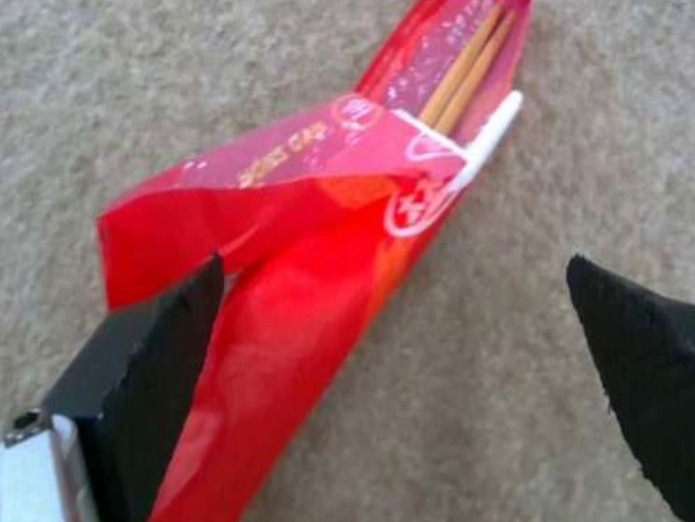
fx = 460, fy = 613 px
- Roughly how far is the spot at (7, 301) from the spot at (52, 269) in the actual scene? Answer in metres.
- 0.016 m
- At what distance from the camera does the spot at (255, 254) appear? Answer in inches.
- 5.2 in
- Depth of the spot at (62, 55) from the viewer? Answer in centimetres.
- 19.3 cm
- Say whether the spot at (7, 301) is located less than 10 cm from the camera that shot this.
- no
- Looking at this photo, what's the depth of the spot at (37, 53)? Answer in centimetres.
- 19.3 cm
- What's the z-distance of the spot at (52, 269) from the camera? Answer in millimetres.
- 163 mm
